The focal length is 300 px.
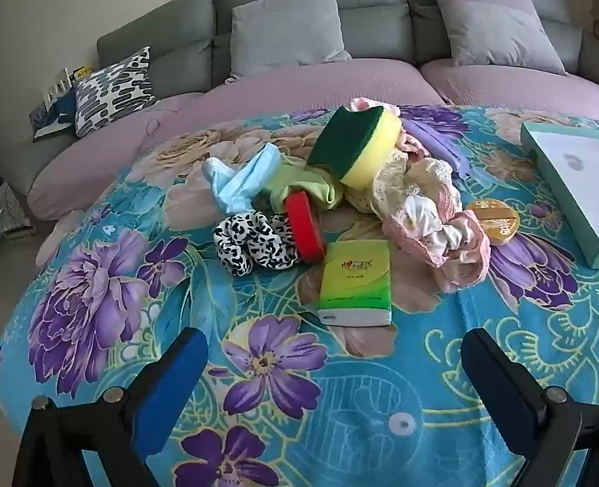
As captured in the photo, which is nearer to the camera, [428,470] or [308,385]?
[428,470]

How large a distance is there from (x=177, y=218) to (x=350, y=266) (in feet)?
0.73

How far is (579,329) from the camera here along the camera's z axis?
0.446ft

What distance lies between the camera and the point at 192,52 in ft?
3.40

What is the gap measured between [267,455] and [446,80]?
2.708 feet

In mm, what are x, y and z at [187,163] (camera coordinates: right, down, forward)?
(-172, -119, 425)

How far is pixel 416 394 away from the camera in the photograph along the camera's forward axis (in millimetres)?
148

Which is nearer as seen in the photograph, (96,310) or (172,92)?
(96,310)

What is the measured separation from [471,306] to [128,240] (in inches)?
14.16

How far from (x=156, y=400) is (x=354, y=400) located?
0.12 meters

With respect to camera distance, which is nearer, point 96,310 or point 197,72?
point 96,310

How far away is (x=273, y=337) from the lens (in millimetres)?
200

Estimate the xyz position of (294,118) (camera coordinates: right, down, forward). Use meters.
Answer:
(-0.013, -0.214, 0.485)

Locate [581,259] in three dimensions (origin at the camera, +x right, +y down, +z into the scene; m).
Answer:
(0.241, 0.014, 0.175)

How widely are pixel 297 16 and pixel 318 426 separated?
1079mm

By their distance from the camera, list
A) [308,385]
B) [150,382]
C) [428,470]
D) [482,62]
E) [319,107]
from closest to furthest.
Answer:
[150,382], [428,470], [308,385], [319,107], [482,62]

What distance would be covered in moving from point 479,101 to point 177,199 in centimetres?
58.3

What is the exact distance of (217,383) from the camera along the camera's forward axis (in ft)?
0.59

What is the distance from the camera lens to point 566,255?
18.4 centimetres

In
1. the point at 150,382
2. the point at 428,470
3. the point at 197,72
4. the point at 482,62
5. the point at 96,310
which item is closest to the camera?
the point at 150,382

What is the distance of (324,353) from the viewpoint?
183 millimetres

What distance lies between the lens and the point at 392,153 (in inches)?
10.18

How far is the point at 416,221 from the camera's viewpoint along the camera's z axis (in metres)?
0.17
